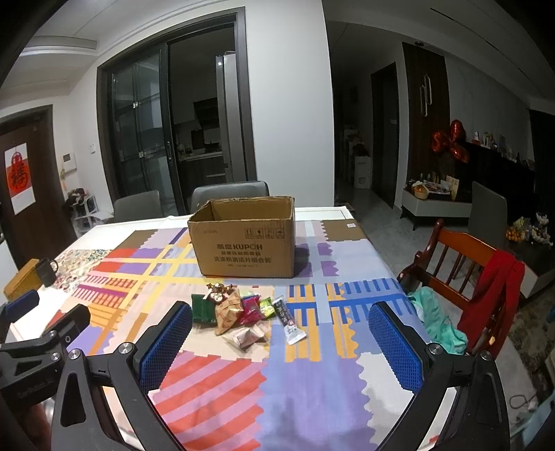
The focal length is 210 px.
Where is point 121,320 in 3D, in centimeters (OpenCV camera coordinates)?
(-36.6, 18.7, 36.5)

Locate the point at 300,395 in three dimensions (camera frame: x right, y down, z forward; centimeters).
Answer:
(2.9, 22.5, 24.7)

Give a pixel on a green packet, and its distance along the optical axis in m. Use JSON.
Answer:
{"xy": [203, 308], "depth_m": 0.388}

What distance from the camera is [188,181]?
3532 mm

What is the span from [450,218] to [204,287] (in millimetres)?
2827

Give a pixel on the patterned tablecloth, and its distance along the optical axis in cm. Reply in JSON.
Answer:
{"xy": [312, 381], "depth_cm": 26.5}

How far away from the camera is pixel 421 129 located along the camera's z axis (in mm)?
1862

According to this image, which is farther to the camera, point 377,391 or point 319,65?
point 319,65

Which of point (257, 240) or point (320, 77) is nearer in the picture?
point (257, 240)

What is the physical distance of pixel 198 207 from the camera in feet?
3.046

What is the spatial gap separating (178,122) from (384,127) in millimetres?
3495

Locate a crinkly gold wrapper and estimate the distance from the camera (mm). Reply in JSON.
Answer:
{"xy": [227, 312], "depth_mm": 352}

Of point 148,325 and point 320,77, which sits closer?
point 148,325

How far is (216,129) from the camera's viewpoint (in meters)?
3.370

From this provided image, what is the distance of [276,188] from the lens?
1608 mm

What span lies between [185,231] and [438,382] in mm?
831

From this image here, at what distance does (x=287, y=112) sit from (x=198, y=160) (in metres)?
2.583

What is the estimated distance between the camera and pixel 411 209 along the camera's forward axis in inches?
82.19

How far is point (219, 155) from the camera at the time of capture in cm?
333.8

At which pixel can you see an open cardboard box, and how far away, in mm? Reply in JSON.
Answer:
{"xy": [242, 253], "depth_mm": 458}

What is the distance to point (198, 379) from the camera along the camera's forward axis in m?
0.268

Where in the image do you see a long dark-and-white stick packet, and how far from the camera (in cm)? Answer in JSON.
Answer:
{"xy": [289, 322], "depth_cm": 35.2}
